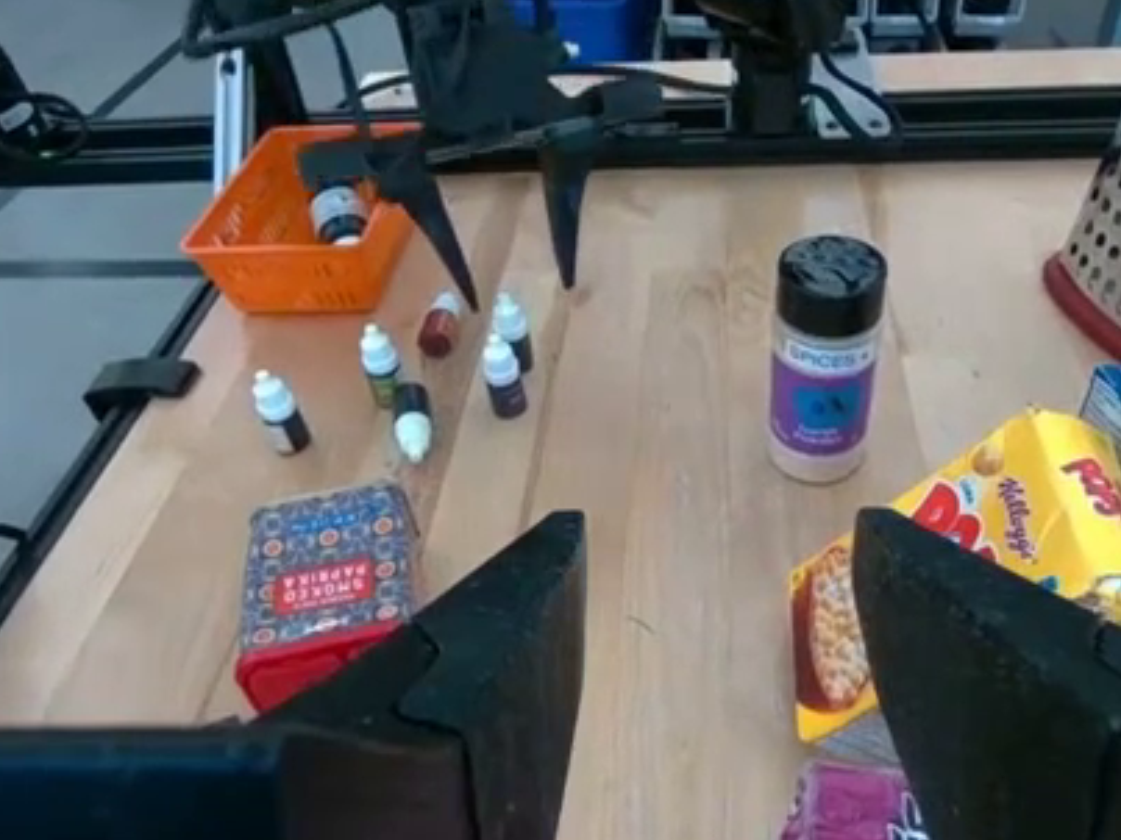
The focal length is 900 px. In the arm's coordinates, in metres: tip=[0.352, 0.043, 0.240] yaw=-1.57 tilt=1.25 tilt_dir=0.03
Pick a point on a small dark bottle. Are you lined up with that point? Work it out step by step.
Small dark bottle: at (504, 385)
Spot straight below the gripper: below the image
Offset right in the image: about -0.095 m
Offset up in the image: about 0.290 m
Image right, in the arm's axes = (cos(yaw), sin(yaw)) = (cos(-1.57), sin(-1.57)) = (0.001, -1.000)
Image up, in the arm's axes = (-sin(yaw), cos(yaw)) = (1.000, 0.001)
Move = offset right * image right + offset up * image up = -0.095 * (0.001, -1.000) + 0.290 * (1.000, 0.001) = (0.290, 0.095) m
Target = tip + move = (0.352, 0.043) + (0.290, 0.095) = (0.642, 0.138) m
Distance to move = sqrt(0.290^2 + 0.095^2) = 0.305 m
Lined up (within 0.02 m)? 0.305 >= 0.02, so no
